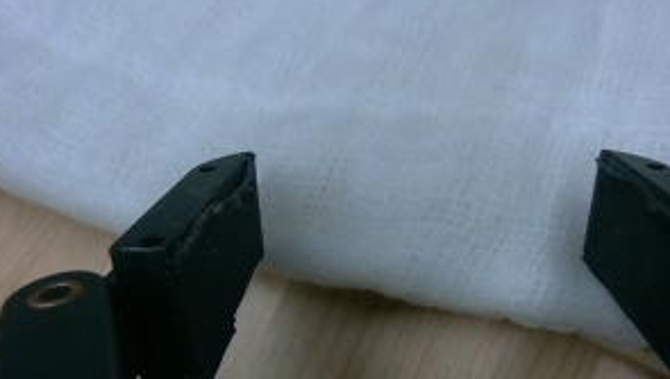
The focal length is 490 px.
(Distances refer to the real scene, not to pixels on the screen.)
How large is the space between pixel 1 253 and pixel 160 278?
8.5 cm

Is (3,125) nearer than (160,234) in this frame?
No

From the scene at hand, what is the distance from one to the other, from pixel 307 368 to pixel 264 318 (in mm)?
15

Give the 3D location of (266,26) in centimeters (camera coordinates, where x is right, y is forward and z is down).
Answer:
(-1.7, 12.7, -4.1)

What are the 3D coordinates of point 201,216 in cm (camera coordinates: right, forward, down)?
(-2.0, 7.5, 0.4)

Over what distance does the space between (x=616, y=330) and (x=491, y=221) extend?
34 mm

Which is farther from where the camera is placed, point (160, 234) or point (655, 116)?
point (655, 116)

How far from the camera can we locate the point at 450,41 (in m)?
0.11

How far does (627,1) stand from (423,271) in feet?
0.31

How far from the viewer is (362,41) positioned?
0.390ft

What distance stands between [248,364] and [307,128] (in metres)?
0.05

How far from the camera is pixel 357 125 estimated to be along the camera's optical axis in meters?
0.11

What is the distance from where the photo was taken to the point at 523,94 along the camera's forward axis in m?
0.10

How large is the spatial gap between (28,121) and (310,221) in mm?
72

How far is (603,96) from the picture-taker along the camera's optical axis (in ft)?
0.34

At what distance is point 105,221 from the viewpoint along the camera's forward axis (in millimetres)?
109

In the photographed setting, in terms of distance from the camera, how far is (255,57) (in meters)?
0.12

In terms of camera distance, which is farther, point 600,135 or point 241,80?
point 241,80

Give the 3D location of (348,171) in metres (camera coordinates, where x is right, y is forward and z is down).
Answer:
(0.003, 0.102, -0.004)

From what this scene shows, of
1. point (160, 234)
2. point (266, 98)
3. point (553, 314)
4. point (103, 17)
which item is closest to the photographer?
point (160, 234)

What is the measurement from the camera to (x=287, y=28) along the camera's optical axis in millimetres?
125

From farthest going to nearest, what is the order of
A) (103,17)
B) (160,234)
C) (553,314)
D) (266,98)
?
(103,17)
(266,98)
(553,314)
(160,234)

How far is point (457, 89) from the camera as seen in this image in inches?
4.22
